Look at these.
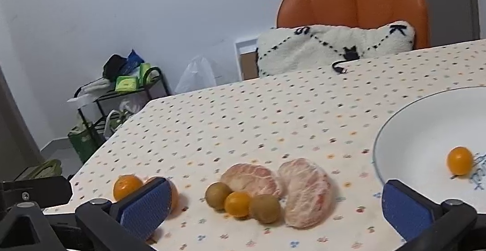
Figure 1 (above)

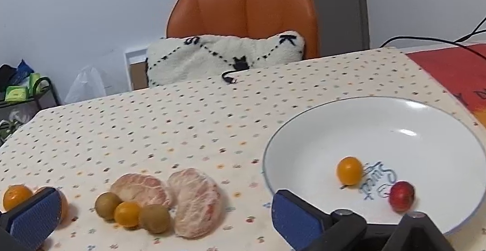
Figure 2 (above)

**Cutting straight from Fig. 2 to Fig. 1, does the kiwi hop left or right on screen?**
right

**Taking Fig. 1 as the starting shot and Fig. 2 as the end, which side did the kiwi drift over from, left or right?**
right

